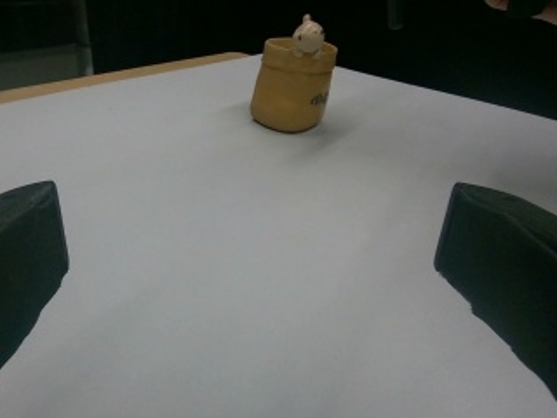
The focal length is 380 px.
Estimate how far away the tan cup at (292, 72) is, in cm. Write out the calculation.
True size ≈ 6.9 cm
Endpoints: (261, 65), (329, 81)
Size in the image = √((329 - 261)² + (81 - 65)²) = 70 px
Depth = focal length × true size / size in the image = 380 × 6.9 / 70 = 37.5 cm
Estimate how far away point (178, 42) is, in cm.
178.6
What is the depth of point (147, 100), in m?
0.44
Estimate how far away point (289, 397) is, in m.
0.16
